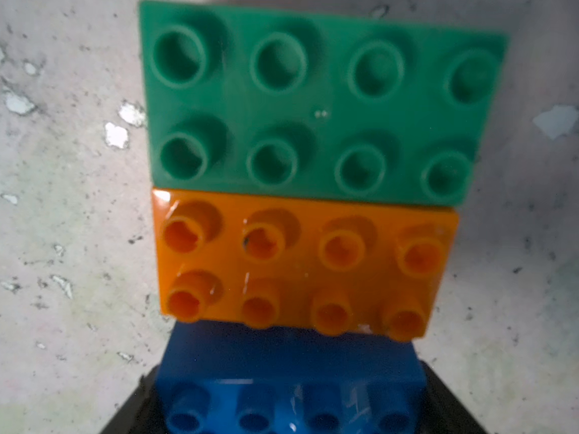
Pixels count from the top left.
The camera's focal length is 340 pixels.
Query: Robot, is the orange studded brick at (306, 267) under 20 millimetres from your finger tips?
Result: No.
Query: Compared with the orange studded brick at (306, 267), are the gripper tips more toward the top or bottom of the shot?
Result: Bottom.
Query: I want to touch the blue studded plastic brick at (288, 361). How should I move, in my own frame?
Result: 2 millimetres right, 14 millimetres up, 6 millimetres back.
